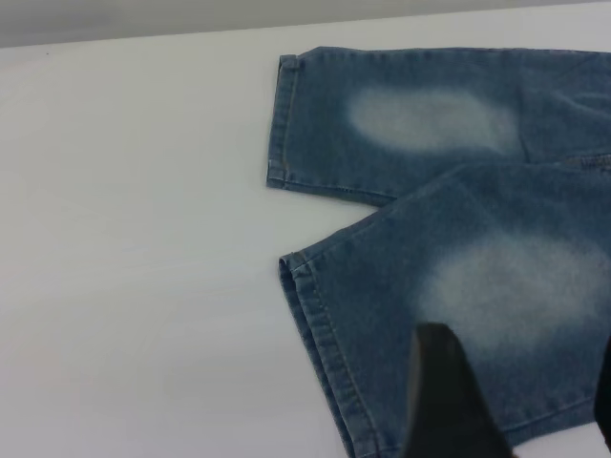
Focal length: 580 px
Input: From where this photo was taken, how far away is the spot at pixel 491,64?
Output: 66.5cm.
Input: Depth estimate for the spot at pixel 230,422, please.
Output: 43.3cm.
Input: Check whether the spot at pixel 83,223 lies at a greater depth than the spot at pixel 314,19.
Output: Nope.
